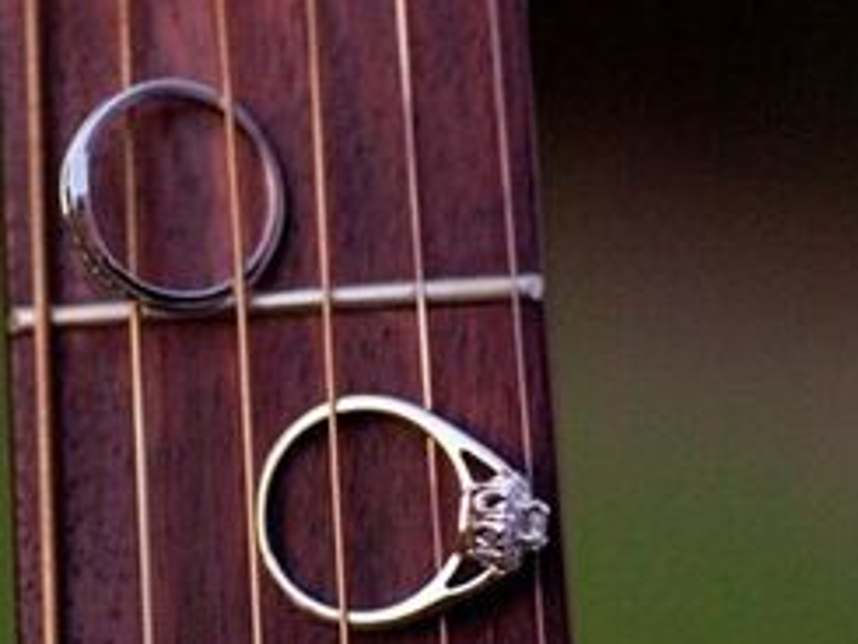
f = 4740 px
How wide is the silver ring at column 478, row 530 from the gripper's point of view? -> around 1.7 cm
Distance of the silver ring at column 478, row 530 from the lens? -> around 38.2 cm
